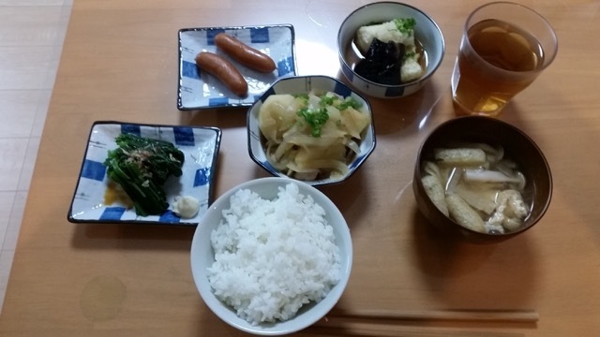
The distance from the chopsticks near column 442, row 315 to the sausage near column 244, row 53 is 321 mm.
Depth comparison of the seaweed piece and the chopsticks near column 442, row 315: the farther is the seaweed piece.
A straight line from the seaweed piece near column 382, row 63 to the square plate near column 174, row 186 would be 233 mm long.
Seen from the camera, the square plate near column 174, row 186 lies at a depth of 651 mm.
